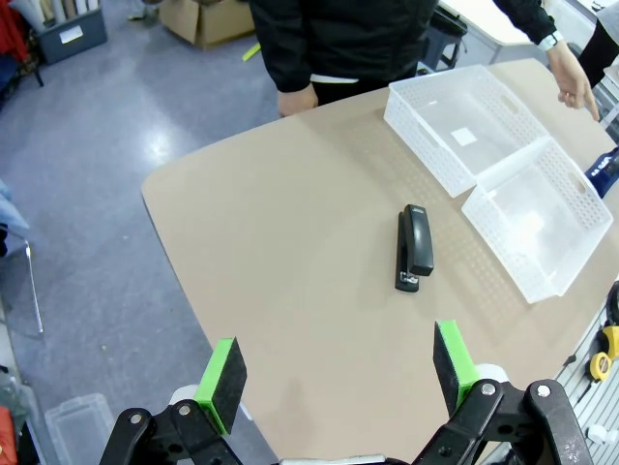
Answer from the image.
What's the biggest dimension of the black desk stapler, in inches? Number only. Answer: 4.6
